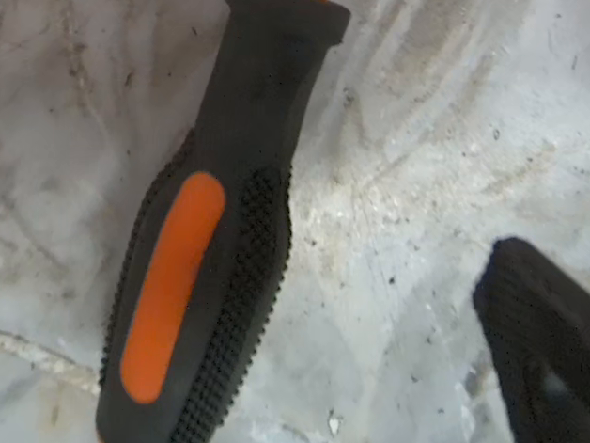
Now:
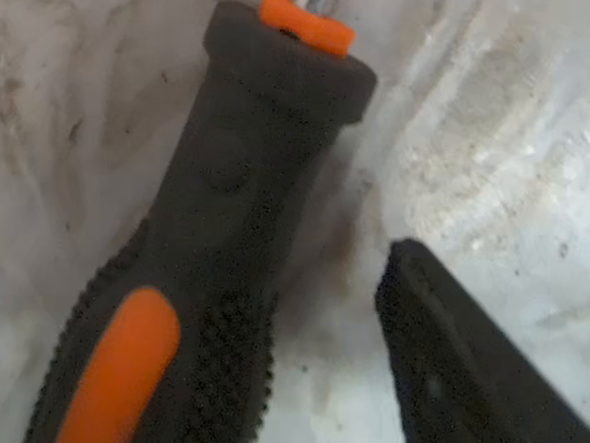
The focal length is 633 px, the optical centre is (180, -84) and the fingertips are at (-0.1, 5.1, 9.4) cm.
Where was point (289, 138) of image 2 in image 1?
[293, 56]
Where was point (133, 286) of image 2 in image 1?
[189, 173]
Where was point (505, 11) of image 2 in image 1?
out of view
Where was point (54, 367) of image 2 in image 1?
[133, 243]
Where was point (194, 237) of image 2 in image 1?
[231, 131]
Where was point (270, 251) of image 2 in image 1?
[285, 140]
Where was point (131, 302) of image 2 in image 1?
[189, 183]
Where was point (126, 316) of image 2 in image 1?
[185, 194]
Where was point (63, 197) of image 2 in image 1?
[123, 129]
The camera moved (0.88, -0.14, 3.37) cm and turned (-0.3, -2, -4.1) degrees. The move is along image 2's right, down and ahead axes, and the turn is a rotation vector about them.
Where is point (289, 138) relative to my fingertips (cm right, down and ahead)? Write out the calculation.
In image 1: (293, 56)
Lens distortion: small
Corrected for the turn = (293, 56) rotated by (0.3, 2, 4.1) degrees = (306, 62)
Parallax in y = 62 − 138 = -76 px
Pixels from centre = 62 − (-84) = 146 px
Depth = (focal length × move down − pixels from centre × move ahead) ÷ parallax = (633 × (-0.14) − 146 × 3.37) ÷ (-76) = (-88.62 − 492.02) ÷ (-76) = -580.64 ÷ (-76) = 7.6 cm
Right of the camera ≈ 1.3 cm
Down from the camera ≈ 2.5 cm
Offset = (right, down, depth) − fingertips = (1.3, 2.5, 7.6) − (-0.1, 5.1, 9.4) = (1.4, -2.6, -1.8) cm
Would the fingertips close on that exact spot? no
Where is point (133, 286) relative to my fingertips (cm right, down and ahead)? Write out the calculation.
In image 1: (189, 173)
Lens distortion: small
Corrected for the turn = (189, 173) rotated by (0.3, 2, 4.1) degrees = (193, 170)
Parallax in y = 170 − 286 = -116 px
Pixels from centre = 170 − (-84) = 254 px
Depth = (focal length × move down − pixels from centre × move ahead) ÷ parallax = (633 × (-0.14) − 254 × 3.37) ÷ (-116) = (-88.62 − 855.98) ÷ (-116) = -944.6 ÷ (-116) = 8.1 cm
Right of the camera ≈ -0.6 cm
Down from the camera ≈ 4.4 cm
Offset = (right, down, depth) − fingertips = (-0.6, 4.4, 8.1) − (-0.1, 5.1, 9.4) = (-0.5, -0.7, -1.3) cm
Would the fingertips close on that exact spot? maybe
